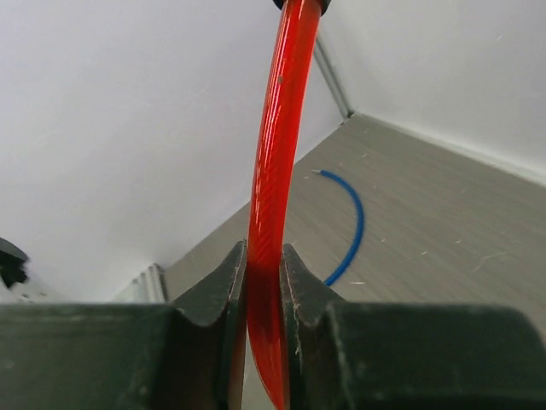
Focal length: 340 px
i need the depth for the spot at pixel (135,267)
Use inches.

38.1 inches

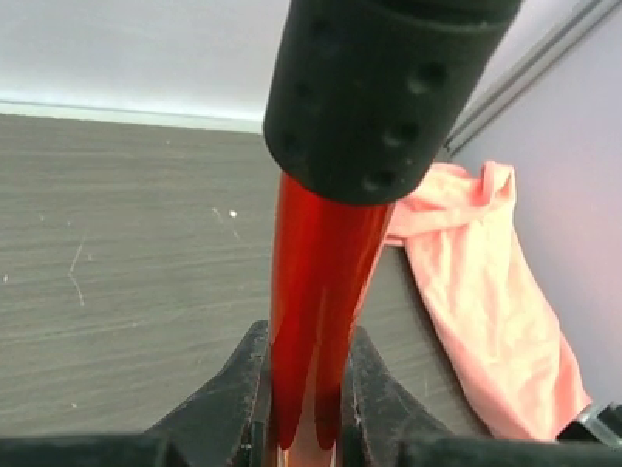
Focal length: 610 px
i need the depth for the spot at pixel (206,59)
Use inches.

23.7 inches

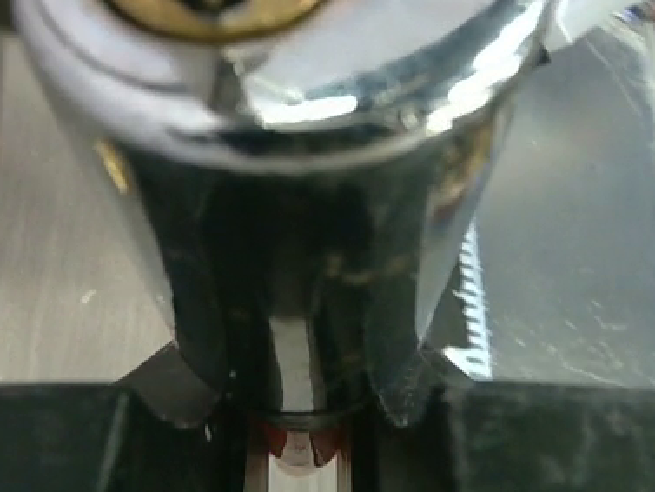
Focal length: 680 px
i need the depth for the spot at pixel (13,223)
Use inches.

13.7 inches

